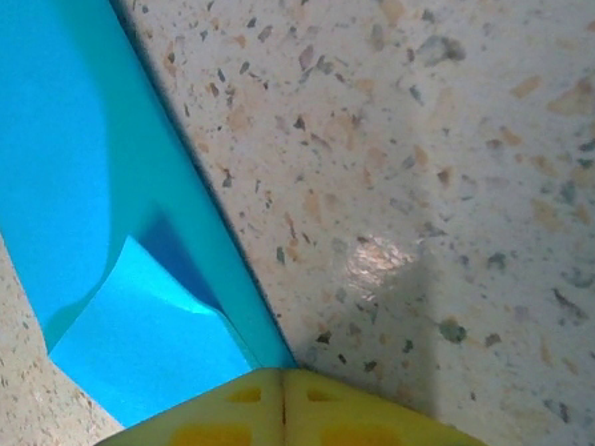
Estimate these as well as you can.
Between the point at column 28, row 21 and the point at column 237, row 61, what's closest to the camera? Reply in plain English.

The point at column 237, row 61 is closer.

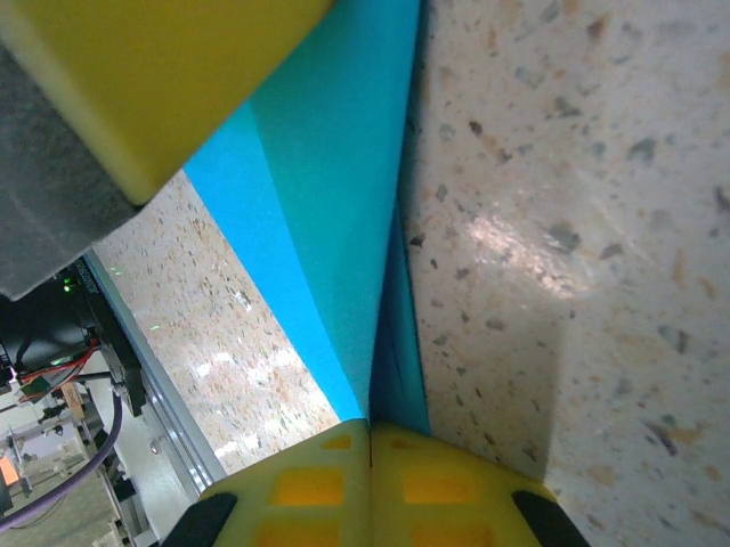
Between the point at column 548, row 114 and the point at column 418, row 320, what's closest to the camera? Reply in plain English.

The point at column 548, row 114 is closer.

